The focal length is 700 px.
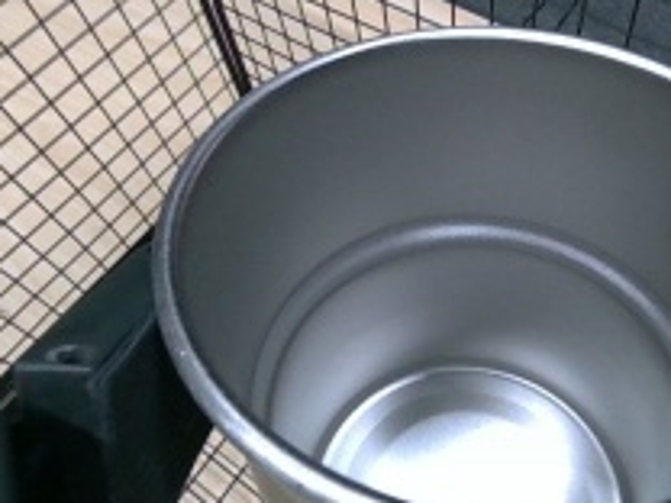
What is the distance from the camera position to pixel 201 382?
62 mm

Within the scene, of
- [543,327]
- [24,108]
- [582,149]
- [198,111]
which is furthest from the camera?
[24,108]

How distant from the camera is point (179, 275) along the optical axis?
0.07 metres

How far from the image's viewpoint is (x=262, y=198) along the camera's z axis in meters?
0.09

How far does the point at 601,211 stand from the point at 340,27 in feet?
0.96

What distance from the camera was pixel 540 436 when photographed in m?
0.12

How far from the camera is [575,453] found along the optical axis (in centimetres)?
12.0

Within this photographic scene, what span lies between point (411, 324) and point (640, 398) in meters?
0.04

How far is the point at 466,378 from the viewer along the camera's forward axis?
0.444ft

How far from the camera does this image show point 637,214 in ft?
0.33

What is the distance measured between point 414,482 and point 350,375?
0.071 feet

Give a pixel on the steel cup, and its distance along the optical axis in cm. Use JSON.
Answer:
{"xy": [508, 314], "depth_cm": 12.7}

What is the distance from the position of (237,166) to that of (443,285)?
5.2cm

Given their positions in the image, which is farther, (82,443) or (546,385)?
(546,385)

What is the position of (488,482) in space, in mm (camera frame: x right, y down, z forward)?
(26, 39, 118)

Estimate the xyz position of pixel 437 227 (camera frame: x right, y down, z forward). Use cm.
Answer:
(1.8, -0.4, 11.9)

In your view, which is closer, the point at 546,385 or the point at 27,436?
the point at 27,436

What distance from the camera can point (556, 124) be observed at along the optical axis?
99 millimetres
